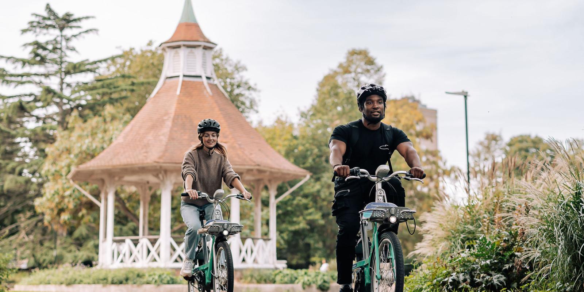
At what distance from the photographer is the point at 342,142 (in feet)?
23.8

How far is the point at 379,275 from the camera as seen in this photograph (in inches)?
257

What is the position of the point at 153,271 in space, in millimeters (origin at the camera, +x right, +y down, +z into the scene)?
(-3819, 3456, 22156)

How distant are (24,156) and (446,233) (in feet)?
114

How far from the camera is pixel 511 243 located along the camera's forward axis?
34.0 feet

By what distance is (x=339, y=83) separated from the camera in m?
48.2

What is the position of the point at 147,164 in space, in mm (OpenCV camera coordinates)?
(-4209, 547, 23375)

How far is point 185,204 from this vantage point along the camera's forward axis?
880 centimetres

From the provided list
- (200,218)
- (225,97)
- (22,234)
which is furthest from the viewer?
(22,234)

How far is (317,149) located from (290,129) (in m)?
2.01

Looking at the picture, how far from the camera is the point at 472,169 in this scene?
504 inches

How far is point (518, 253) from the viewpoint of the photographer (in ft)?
32.1

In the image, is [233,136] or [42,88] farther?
[42,88]

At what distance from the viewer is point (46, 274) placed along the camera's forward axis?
82.3 feet

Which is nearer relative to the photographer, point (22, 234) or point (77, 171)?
point (77, 171)

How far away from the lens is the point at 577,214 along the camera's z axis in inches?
317

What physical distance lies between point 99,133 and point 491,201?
22.4 metres

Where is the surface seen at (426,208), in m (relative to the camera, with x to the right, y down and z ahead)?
(6.65, 3.11, 39.66)

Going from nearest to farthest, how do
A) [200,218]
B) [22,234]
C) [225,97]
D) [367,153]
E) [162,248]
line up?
[367,153]
[200,218]
[162,248]
[225,97]
[22,234]

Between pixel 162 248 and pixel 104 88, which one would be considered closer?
pixel 162 248

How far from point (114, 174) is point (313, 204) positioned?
1621cm

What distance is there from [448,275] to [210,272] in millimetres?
3665

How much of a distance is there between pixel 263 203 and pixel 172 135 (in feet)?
55.8
